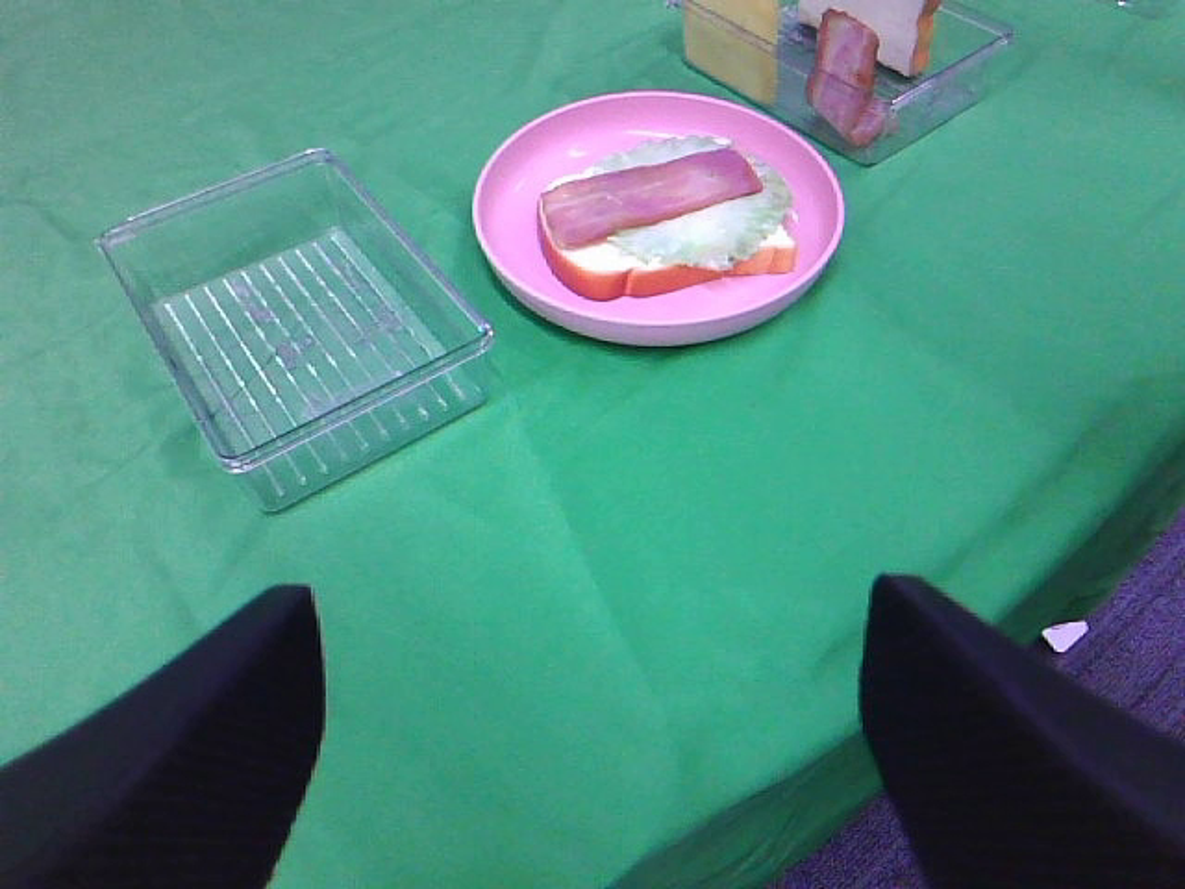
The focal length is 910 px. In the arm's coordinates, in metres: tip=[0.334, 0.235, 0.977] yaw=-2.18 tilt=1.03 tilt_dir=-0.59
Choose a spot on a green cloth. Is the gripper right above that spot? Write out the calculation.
Green cloth: at (589, 597)
Spot straight below the gripper: below the image
Offset right in the image ≈ 0.001 m
Offset up in the image ≈ 0.130 m
Image right, in the arm's axes = (cos(yaw), sin(yaw)) = (cos(-2.18), sin(-2.18)) = (-0.572, -0.820)
Image up, in the arm's axes = (-sin(yaw), cos(yaw)) = (0.820, -0.572)
Move = offset right × image right + offset up × image up = 0.001 × (-0.572, -0.820) + 0.130 × (0.820, -0.572) = (0.106, -0.075) m
Target = tip + move = (0.334, 0.235) + (0.106, -0.075) = (0.440, 0.160) m
Length of the move = √(0.106² + (-0.075)²) = 0.130 m
Lined up (within 0.02 m)? 0.130 ≥ 0.02, so no
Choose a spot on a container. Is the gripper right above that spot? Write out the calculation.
Container: at (319, 347)
Spot straight below the gripper: below the image
Offset right in the image ≈ -0.144 m
Offset up in the image ≈ 0.280 m
Image right, in the arm's axes = (cos(yaw), sin(yaw)) = (cos(-2.18), sin(-2.18)) = (-0.572, -0.820)
Image up, in the arm's axes = (-sin(yaw), cos(yaw)) = (0.820, -0.572)
Move = offset right × image right + offset up × image up = -0.144 × (-0.572, -0.820) + 0.280 × (0.820, -0.572) = (0.312, -0.042) m
Target = tip + move = (0.334, 0.235) + (0.312, -0.042) = (0.646, 0.193) m
Length of the move = √(0.312² + (-0.042)²) = 0.315 m
Lined up (within 0.02 m)? 0.315 ≥ 0.02, so no
